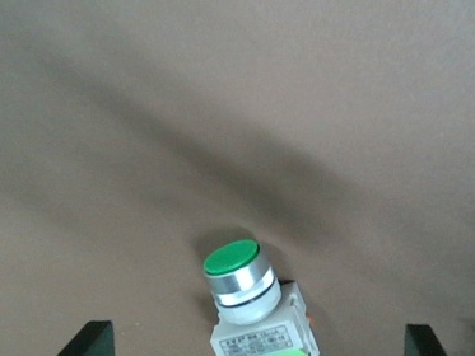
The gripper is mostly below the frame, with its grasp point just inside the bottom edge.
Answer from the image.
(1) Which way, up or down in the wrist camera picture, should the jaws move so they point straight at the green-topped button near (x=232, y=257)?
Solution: Up.
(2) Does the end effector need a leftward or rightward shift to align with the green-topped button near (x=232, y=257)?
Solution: Left.
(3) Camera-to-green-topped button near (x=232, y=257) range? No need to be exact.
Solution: Around 8 inches.
